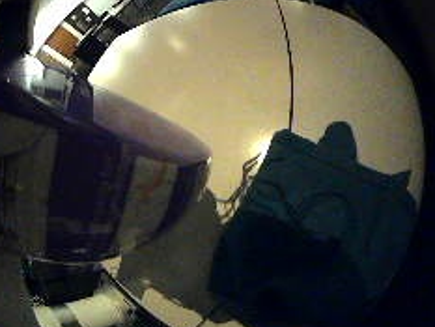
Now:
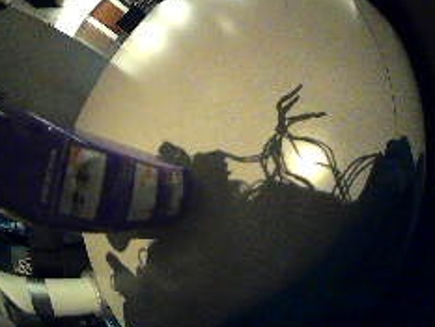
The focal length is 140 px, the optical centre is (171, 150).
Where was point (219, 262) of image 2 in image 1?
[201, 219]
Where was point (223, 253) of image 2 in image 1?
[202, 212]
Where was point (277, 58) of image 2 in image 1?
[212, 97]
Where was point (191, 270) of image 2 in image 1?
[188, 231]
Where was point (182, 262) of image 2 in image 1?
[181, 229]
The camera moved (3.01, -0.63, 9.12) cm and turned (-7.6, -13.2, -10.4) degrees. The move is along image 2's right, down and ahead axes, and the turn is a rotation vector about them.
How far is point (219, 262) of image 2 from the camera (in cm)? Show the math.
Same point in image 1: (201, 219)
Lens distortion: too large to triangulate
Estimated depth ≈ 8.7 cm
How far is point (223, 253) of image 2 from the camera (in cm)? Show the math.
Same point in image 1: (202, 212)
Lens distortion: too large to triangulate
Estimated depth ≈ 8.8 cm
